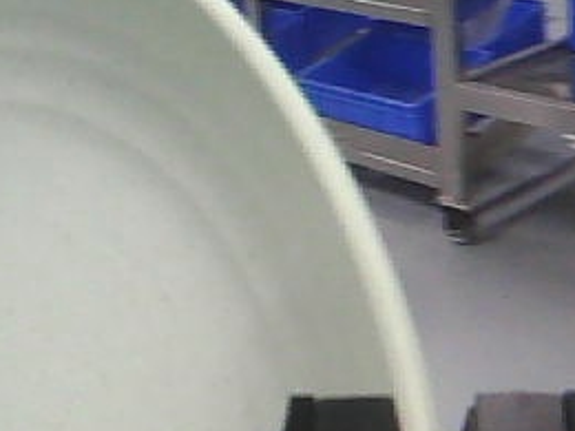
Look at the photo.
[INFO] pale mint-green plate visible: Yes
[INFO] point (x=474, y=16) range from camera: 91.4 inches
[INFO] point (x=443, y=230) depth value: 97.4 inches
